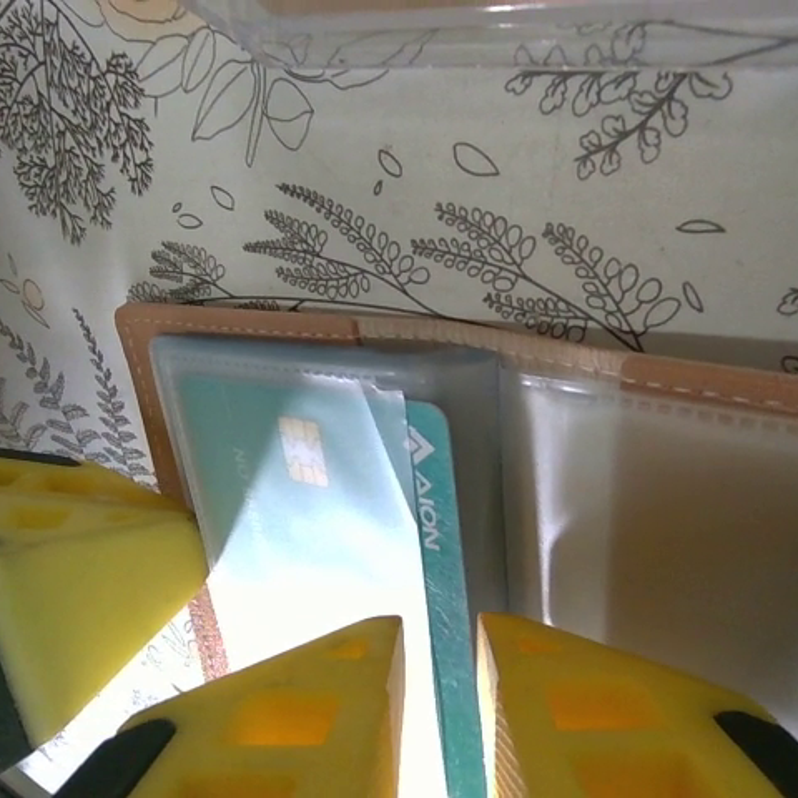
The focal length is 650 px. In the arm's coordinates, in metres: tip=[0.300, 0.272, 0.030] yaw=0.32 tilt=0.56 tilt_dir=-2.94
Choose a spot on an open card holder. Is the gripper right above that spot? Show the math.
Open card holder: at (727, 398)
Going straight down, the gripper lands at: (453, 631)
Gap right in the image ≈ 0.031 m
Gap up in the image ≈ 0.039 m
Image right, in the arm's axes = (cos(yaw), sin(yaw)) = (cos(0.32), sin(0.32)) = (0.949, 0.315)
Image up, in the arm's axes = (-sin(yaw), cos(yaw)) = (-0.315, 0.949)
Move = gap right * image right + gap up * image up = 0.031 * (0.949, 0.315) + 0.039 * (-0.315, 0.949) = (0.017, 0.047) m
Goal = tip + move = (0.300, 0.272) + (0.017, 0.047) = (0.317, 0.319) m
Length of the move = sqrt(0.017^2 + 0.047^2) = 0.050 m
Lined up (within 0.02 m)? 0.050 >= 0.02, so no
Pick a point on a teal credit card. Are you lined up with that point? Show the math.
Teal credit card: at (431, 499)
Going straight down, the gripper lands at: (453, 631)
Gap right in the image ≈ -0.004 m
Gap up in the image ≈ 0.021 m
Image right, in the arm's axes = (cos(yaw), sin(yaw)) = (cos(0.32), sin(0.32)) = (0.949, 0.315)
Image up, in the arm's axes = (-sin(yaw), cos(yaw)) = (-0.315, 0.949)
Move = gap right * image right + gap up * image up = -0.004 * (0.949, 0.315) + 0.021 * (-0.315, 0.949) = (-0.010, 0.019) m
Goal = tip + move = (0.300, 0.272) + (-0.010, 0.019) = (0.290, 0.291) m
Length of the move = sqrt((-0.010)^2 + 0.019^2) = 0.021 m
Lined up (within 0.02 m)? 0.021 >= 0.02, so no
